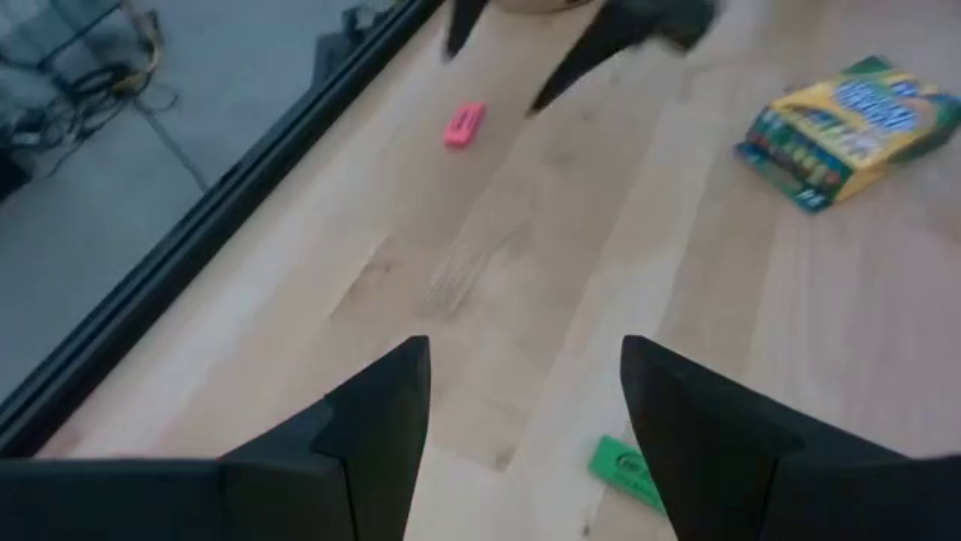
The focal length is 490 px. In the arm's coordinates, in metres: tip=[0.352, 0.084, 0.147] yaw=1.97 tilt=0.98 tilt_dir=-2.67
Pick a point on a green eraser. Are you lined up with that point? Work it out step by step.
Green eraser: at (619, 465)
Going straight down, the gripper lands at: (541, 501)
Error right in the image ≈ 0.039 m
Error up in the image ≈ 0.014 m
Image right, in the arm's axes = (cos(yaw), sin(yaw)) = (cos(1.97), sin(1.97)) = (-0.389, 0.921)
Image up, in the arm's axes = (-sin(yaw), cos(yaw)) = (-0.921, -0.389)
Move = error right × image right + error up × image up = 0.039 × (-0.389, 0.921) + 0.014 × (-0.921, -0.389) = (-0.028, 0.030) m
Target = tip + move = (0.352, 0.084) + (-0.028, 0.030) = (0.324, 0.114) m
Length of the move = √((-0.028)² + 0.030²) = 0.041 m
Lined up (within 0.02 m)? 0.041 ≥ 0.02, so no
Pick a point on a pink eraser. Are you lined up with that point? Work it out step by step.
Pink eraser: at (461, 128)
Going straight down, the gripper lands at: (541, 501)
Error right in the image ≈ -0.042 m
Error up in the image ≈ 0.267 m
Image right, in the arm's axes = (cos(yaw), sin(yaw)) = (cos(1.97), sin(1.97)) = (-0.389, 0.921)
Image up, in the arm's axes = (-sin(yaw), cos(yaw)) = (-0.921, -0.389)
Move = error right × image right + error up × image up = -0.042 × (-0.389, 0.921) + 0.267 × (-0.921, -0.389) = (-0.230, -0.143) m
Target = tip + move = (0.352, 0.084) + (-0.230, -0.143) = (0.122, -0.059) m
Length of the move = √((-0.230)² + (-0.143)²) = 0.271 m
Lined up (within 0.02 m)? 0.271 ≥ 0.02, so no
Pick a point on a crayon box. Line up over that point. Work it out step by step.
Crayon box: at (868, 119)
Going straight down, the gripper lands at: (541, 501)
Error right in the image ≈ 0.225 m
Error up in the image ≈ 0.211 m
Image right, in the arm's axes = (cos(yaw), sin(yaw)) = (cos(1.97), sin(1.97)) = (-0.389, 0.921)
Image up, in the arm's axes = (-sin(yaw), cos(yaw)) = (-0.921, -0.389)
Move = error right × image right + error up × image up = 0.225 × (-0.389, 0.921) + 0.211 × (-0.921, -0.389) = (-0.282, 0.125) m
Target = tip + move = (0.352, 0.084) + (-0.282, 0.125) = (0.070, 0.209) m
Length of the move = √((-0.282)² + 0.125²) = 0.308 m
Lined up before moving (within 0.02 m)? 0.308 ≥ 0.02, so no
